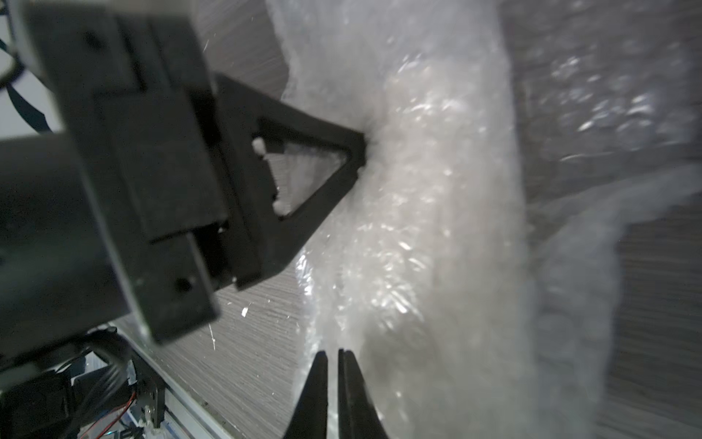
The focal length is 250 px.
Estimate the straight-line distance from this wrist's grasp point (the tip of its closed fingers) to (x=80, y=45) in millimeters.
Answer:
109

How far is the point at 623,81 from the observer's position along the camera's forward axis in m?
0.095

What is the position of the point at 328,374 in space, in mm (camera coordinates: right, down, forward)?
(-7, 102, 176)

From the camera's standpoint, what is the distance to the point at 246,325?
0.245m

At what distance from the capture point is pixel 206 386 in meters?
0.297

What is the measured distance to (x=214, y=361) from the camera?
28.4 cm

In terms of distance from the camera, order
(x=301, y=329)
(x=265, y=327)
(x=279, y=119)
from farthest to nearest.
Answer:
(x=265, y=327) → (x=301, y=329) → (x=279, y=119)

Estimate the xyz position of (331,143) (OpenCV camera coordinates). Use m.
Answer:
(-0.003, -0.031, 0.105)

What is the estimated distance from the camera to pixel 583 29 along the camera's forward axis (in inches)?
3.95

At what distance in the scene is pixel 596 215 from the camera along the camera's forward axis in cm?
10.0

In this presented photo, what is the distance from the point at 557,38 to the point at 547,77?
0.048ft

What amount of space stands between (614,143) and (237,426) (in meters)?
0.354

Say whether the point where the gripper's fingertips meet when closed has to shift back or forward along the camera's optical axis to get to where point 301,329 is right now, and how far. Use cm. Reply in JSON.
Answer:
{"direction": "forward", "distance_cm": 10.7}

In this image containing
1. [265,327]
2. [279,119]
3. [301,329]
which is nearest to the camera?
[279,119]

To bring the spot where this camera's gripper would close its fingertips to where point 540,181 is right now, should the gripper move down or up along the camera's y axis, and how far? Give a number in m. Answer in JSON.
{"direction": "up", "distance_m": 0.067}

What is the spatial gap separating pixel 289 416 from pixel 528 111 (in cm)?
26.2

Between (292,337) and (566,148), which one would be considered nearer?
(566,148)

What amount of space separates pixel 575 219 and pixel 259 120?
0.433 ft

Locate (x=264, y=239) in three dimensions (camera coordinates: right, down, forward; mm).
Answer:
(-23, 5, 76)

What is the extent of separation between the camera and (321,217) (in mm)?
102

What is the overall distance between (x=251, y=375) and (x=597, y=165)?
29.1 centimetres

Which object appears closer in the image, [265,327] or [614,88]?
[614,88]

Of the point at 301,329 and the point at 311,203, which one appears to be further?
the point at 301,329

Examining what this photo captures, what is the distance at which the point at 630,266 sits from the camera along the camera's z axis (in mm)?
96

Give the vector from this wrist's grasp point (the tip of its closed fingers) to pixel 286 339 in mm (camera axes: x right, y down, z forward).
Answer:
(-46, 45, 118)

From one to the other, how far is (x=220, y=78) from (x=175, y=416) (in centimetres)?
44.7

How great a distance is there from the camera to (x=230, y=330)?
0.262 metres
